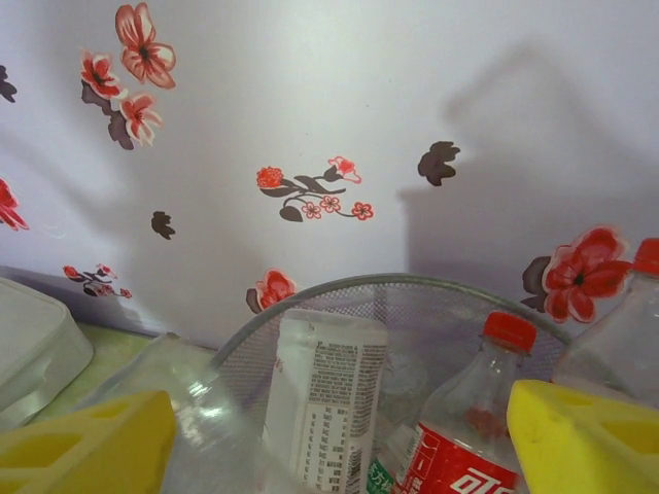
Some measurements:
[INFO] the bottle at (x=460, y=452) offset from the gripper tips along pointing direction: 3.1 in.
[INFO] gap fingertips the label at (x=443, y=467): 6.2 in.
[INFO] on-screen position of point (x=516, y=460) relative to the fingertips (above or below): Below.
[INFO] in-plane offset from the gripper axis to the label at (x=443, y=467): Right 2.3 in; down 5.0 in.
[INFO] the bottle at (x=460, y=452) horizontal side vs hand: Right.
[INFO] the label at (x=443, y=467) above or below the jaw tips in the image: Below.
